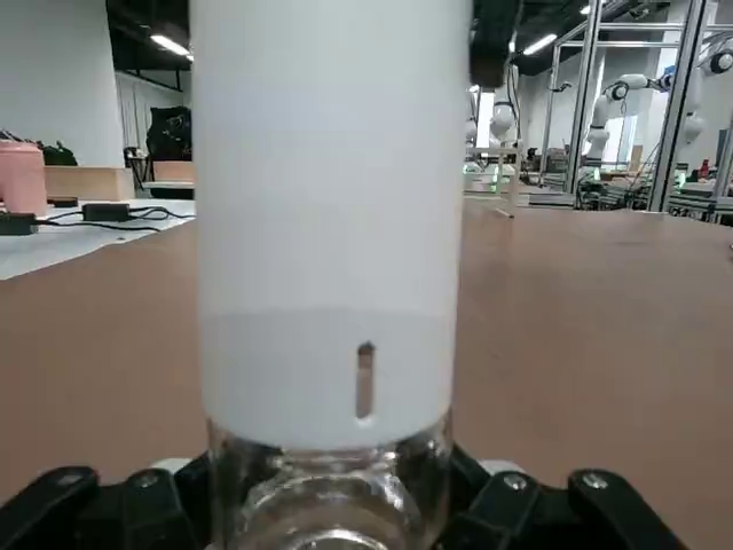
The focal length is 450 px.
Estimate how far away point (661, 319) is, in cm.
39.5
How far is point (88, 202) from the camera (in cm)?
126.0
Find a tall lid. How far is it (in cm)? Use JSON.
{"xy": [331, 205], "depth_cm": 7.8}
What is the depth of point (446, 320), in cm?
9.7
